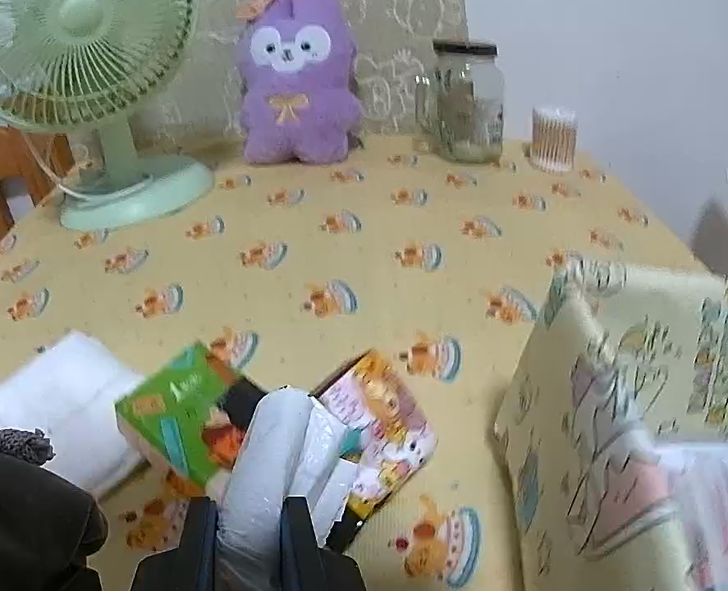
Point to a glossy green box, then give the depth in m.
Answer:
[172, 417], 0.190 m

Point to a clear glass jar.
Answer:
(472, 101)

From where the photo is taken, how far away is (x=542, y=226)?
1.399 ft

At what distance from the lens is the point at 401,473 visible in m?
0.19

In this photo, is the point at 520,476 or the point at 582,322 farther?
the point at 520,476

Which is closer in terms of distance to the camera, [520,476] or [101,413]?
[520,476]

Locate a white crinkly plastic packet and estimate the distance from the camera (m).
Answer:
[271,470], 0.114 m

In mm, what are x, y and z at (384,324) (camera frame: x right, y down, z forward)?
(12, 17, 305)

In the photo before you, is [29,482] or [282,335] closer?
[29,482]

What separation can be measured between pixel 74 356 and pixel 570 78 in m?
0.68

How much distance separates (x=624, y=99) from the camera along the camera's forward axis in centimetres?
63.1

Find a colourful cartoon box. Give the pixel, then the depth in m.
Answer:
[386, 421], 0.198 m

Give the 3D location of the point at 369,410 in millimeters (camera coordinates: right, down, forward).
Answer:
(3, 45, 195)

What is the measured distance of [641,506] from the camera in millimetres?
93

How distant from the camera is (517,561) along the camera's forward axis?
0.18 meters

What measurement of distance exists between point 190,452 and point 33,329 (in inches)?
8.40

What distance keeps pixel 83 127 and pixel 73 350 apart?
0.25m

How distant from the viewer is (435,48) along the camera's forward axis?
516mm

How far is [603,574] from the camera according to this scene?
0.10 metres

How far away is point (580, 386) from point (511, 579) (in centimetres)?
8.9

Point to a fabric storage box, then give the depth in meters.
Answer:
[562,446], 0.143 meters

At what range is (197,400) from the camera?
7.82 inches

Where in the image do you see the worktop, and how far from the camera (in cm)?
[332, 249], 38.5 cm
